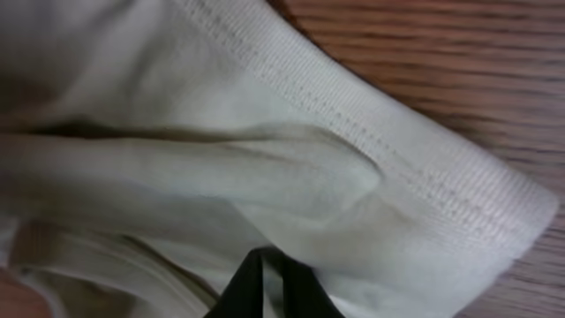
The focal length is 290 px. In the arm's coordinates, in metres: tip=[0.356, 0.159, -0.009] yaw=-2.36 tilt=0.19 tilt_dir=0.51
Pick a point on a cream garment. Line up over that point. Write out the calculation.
Cream garment: at (214, 148)
Where the gripper would land: (279, 263)
Gap right in the picture ≈ -0.019 m
Gap up in the picture ≈ 0.039 m
Picture right, in the arm's axes = (cos(yaw), sin(yaw)) = (cos(-2.36), sin(-2.36)) = (-0.710, -0.704)
Picture up, in the arm's axes = (-sin(yaw), cos(yaw)) = (0.704, -0.710)
Move = gap right × picture right + gap up × picture up = -0.019 × (-0.710, -0.704) + 0.039 × (0.704, -0.710) = (0.041, -0.014) m
Goal = tip + move = (0.356, 0.159) + (0.041, -0.014) = (0.397, 0.145) m
Length of the move = √(0.041² + (-0.014)²) = 0.043 m
Lined up before the move (within 0.02 m)? 0.043 ≥ 0.02, so no
